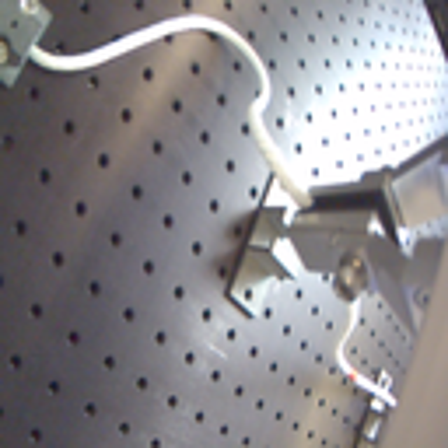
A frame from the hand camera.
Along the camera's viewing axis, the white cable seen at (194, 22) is 22 cm out.
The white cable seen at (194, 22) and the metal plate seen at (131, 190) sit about 9 cm from each other.
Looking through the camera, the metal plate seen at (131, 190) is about 20 cm away.
